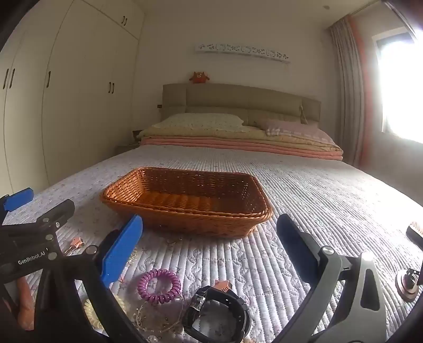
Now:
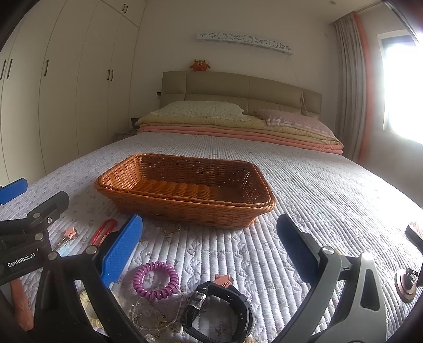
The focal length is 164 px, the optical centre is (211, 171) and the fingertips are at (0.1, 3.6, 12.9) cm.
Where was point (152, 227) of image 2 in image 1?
[156, 237]
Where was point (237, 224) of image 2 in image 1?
[236, 234]
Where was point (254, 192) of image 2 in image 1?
[253, 202]
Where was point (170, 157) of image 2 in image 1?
[171, 170]
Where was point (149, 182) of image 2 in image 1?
[152, 195]
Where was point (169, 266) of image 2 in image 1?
[172, 273]
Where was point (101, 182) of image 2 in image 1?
[106, 195]
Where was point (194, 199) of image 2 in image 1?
[195, 211]
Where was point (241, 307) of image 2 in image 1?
[239, 310]
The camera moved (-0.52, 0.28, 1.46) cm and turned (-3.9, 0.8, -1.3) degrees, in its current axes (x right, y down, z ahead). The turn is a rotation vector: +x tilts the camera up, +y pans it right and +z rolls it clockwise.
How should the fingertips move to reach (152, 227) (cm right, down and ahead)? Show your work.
Match in image 1: (156, 237)
Lens distortion: too large to triangulate
Depth by eye ≈ 23.0 cm
Right of the camera ≈ -9.0 cm
Down from the camera ≈ 8.6 cm
From the fingertips = (right, down, depth) − fingertips = (-9.0, 8.6, 23.0) − (0.1, 3.6, 12.9) = (-9.1, 5.0, 10.1) cm
Between the fingers? no
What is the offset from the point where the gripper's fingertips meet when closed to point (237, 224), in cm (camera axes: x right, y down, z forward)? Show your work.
Match in image 1: (236, 234)
Lens distortion: small
With the camera's turn undone = (236, 234) rotated by (3.9, -0.8, 1.3) degrees = (232, 222)
Disparity in x = 232 − 237 = -5 px, too small to triangulate
Depth by eye ≈ 23.5 cm
Right of the camera ≈ 4.0 cm
Down from the camera ≈ 8.0 cm
From the fingertips = (right, down, depth) − fingertips = (4.0, 8.0, 23.5) − (0.1, 3.6, 12.9) = (3.9, 4.4, 10.6) cm
Between the fingers? no
